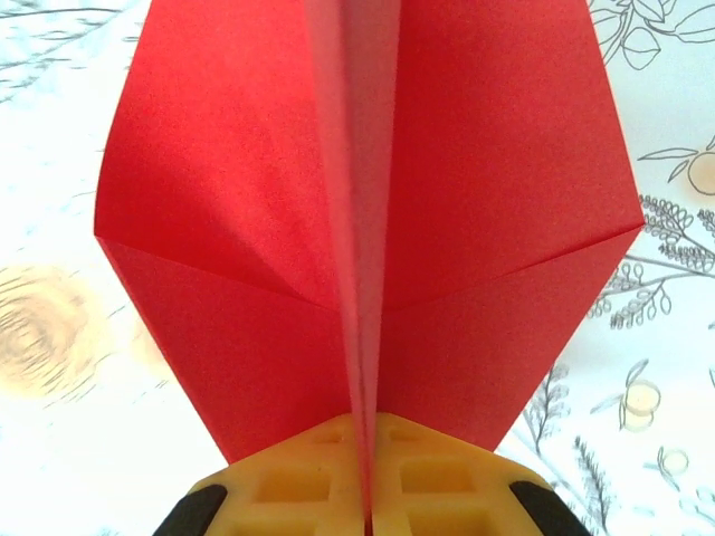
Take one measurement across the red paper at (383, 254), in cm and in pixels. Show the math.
Real size ~ 12.3 cm
Edge pixels: (107, 254), (622, 254)
Size in pixels = 622 - 107 = 515 px
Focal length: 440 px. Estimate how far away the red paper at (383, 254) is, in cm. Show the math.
Distance from the camera = focal length * real size / size in pixels = 440 * 12.3 / 515 = 10.5 cm
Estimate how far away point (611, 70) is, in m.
0.107
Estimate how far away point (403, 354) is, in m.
0.094
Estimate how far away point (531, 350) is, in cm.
10.1
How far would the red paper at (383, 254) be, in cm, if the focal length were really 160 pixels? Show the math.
Distance from the camera = focal length * real size / size in pixels = 160 * 12.3 / 515 = 3.8 cm
